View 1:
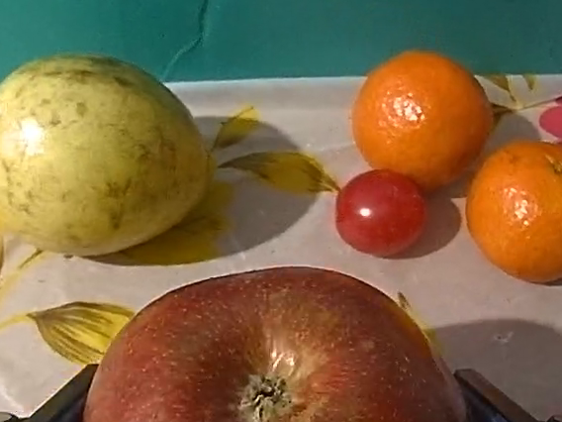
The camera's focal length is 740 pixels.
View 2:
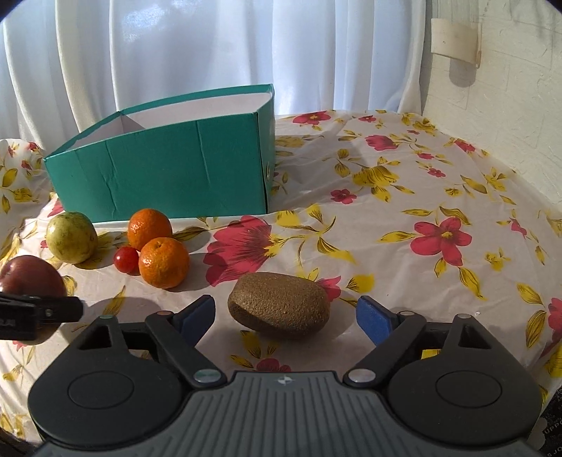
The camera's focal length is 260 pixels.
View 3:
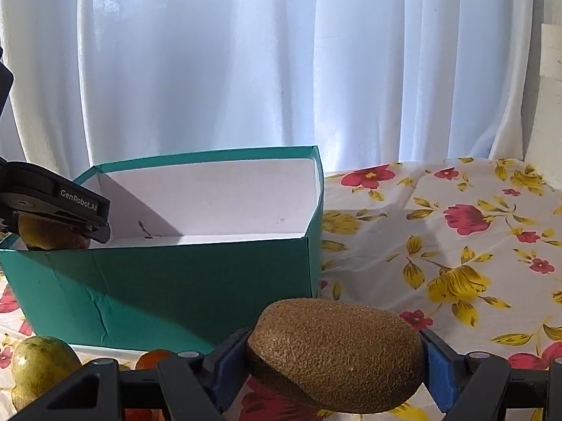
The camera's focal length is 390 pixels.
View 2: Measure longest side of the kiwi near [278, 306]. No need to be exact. 65mm
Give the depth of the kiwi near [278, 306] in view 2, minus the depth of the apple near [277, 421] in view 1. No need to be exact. 54mm
